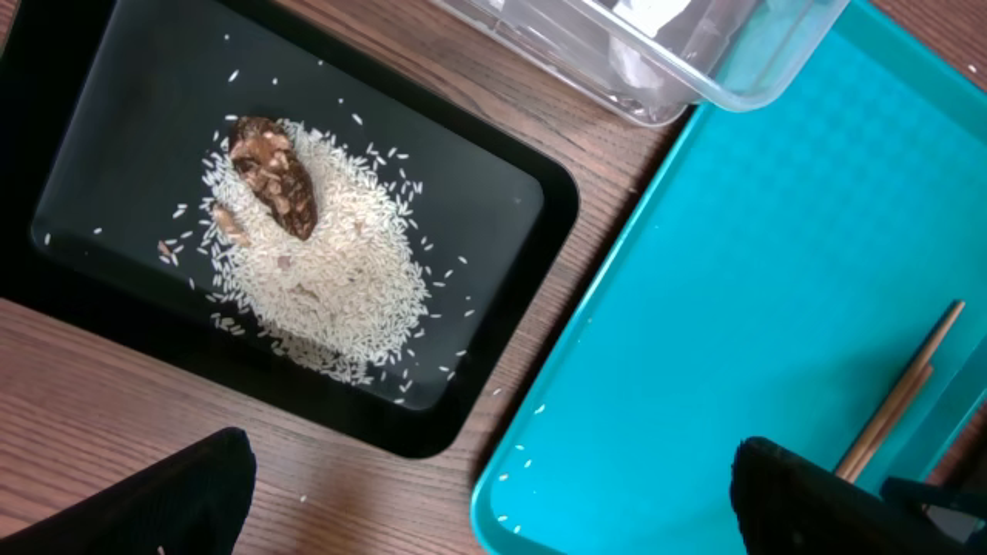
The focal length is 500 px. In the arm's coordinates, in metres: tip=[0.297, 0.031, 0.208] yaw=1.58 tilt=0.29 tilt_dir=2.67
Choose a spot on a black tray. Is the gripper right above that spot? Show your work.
Black tray: at (117, 93)
Spot straight below the gripper: (446, 266)
Error right in the image ~ -0.169 m
Error up in the image ~ 0.095 m
Image right, in the arm's axes = (cos(yaw), sin(yaw)) = (cos(1.58), sin(1.58)) = (-0.009, 1.000)
Image up, in the arm's axes = (-sin(yaw), cos(yaw)) = (-1.000, -0.009)
Move = error right * image right + error up * image up = -0.169 * (-0.009, 1.000) + 0.095 * (-1.000, -0.009) = (-0.093, -0.170) m
New position = tip + move = (0.297, 0.031) + (-0.093, -0.170) = (0.204, -0.139) m
Distance to move = sqrt((-0.093)**2 + (-0.170)**2) = 0.194 m
Lined up (within 0.02 m)? 0.194 >= 0.02, so no
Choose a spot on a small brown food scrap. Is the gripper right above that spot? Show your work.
Small brown food scrap: at (269, 167)
Spot straight below the gripper: (446, 266)
Error right in the image ~ -0.090 m
Error up in the image ~ 0.057 m
Image right, in the arm's axes = (cos(yaw), sin(yaw)) = (cos(1.58), sin(1.58)) = (-0.009, 1.000)
Image up, in the arm's axes = (-sin(yaw), cos(yaw)) = (-1.000, -0.009)
Move = error right * image right + error up * image up = -0.090 * (-0.009, 1.000) + 0.057 * (-1.000, -0.009) = (-0.056, -0.091) m
New position = tip + move = (0.297, 0.031) + (-0.056, -0.091) = (0.241, -0.060) m
Distance to move = sqrt((-0.056)**2 + (-0.091)**2) = 0.107 m
Lined up (within 0.02 m)? 0.107 >= 0.02, so no
